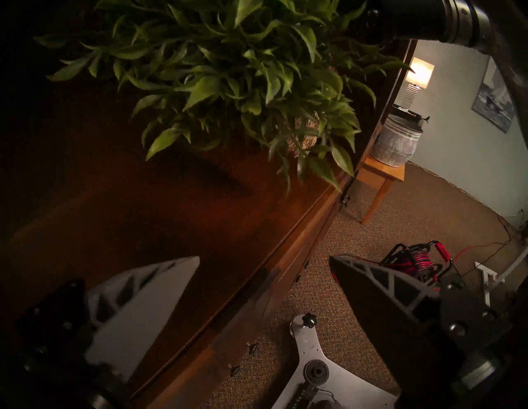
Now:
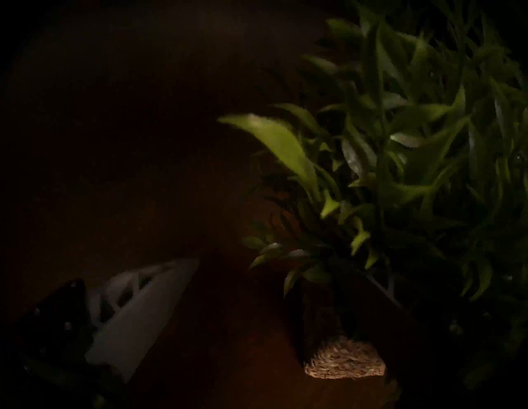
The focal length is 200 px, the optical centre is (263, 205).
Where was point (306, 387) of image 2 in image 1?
hidden
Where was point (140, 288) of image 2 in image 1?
on the gripper
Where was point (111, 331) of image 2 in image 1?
on the gripper
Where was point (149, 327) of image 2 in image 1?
on the gripper
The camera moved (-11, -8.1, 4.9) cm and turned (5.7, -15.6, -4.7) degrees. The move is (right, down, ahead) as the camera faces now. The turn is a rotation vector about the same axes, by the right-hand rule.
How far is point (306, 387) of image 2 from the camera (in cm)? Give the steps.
Same point in image 1: hidden, so can't triangulate
Depth by eye ≈ 16.8 cm
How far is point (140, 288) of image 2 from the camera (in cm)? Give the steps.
Same point in image 1: it moves with the camera, so can't triangulate
Depth by eye ≈ 7.1 cm
